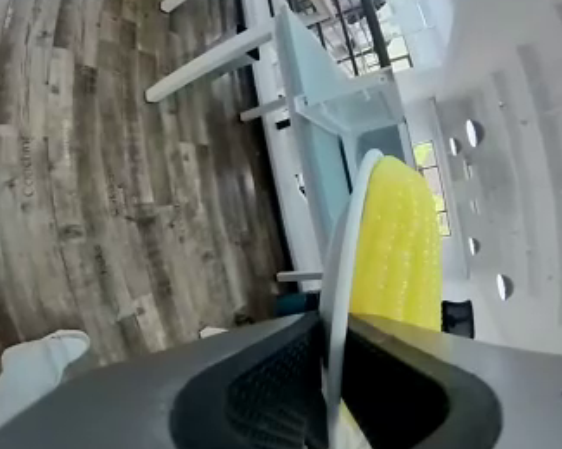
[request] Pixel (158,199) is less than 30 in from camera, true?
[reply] no
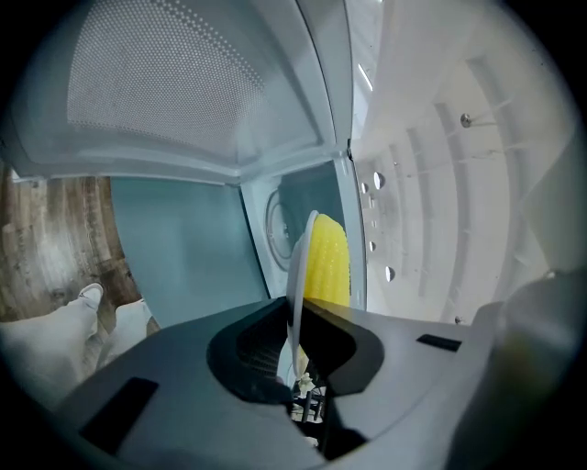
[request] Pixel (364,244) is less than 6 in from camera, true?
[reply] no
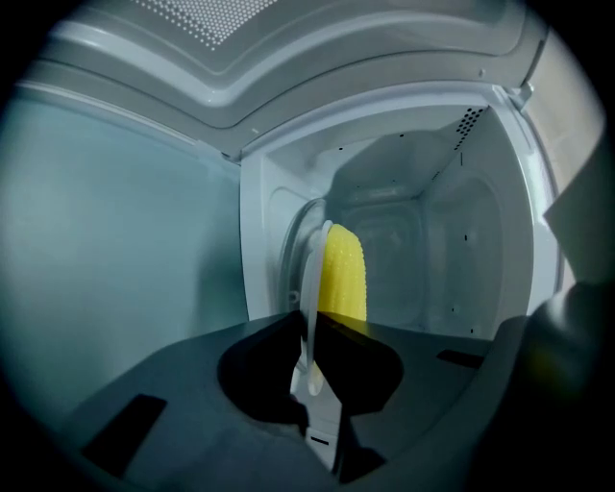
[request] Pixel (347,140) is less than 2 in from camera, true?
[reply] no
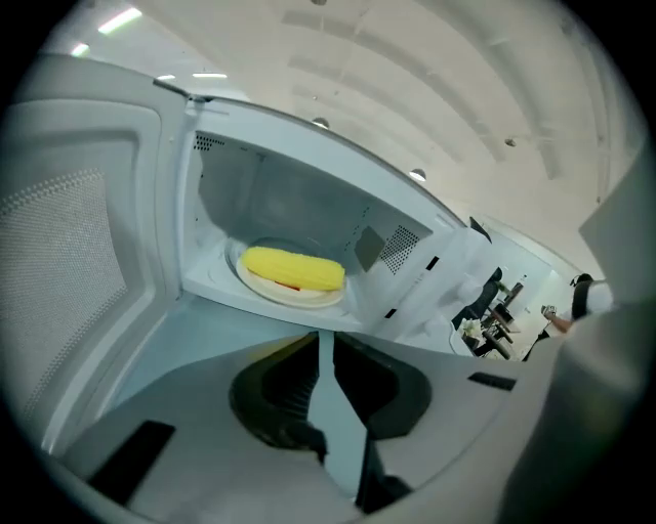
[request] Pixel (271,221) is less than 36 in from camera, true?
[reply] yes
